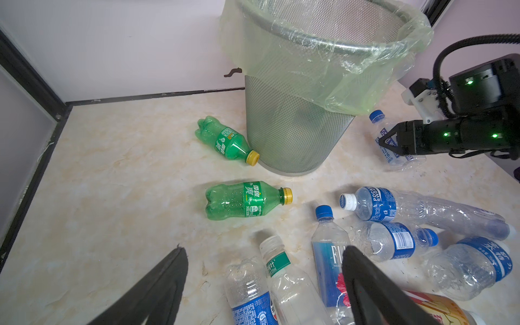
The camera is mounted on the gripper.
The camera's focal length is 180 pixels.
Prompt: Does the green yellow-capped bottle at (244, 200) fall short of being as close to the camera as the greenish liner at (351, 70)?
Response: yes

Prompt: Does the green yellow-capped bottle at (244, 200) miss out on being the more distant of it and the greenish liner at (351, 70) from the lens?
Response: no

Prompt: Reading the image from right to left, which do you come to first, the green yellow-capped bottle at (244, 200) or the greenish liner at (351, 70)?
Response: the greenish liner

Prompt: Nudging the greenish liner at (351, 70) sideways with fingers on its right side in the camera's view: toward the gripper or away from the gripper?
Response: toward the gripper

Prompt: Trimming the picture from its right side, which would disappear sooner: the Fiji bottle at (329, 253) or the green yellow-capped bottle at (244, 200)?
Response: the Fiji bottle

